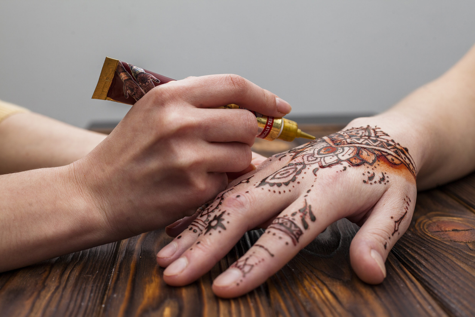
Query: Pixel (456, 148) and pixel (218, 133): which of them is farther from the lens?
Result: Pixel (456, 148).
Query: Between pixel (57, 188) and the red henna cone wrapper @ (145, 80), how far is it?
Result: 8.3 centimetres.
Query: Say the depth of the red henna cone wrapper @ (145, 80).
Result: 25.1 centimetres.
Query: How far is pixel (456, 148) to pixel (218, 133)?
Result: 21.4 centimetres.
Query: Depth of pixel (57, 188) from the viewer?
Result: 24.2 centimetres.
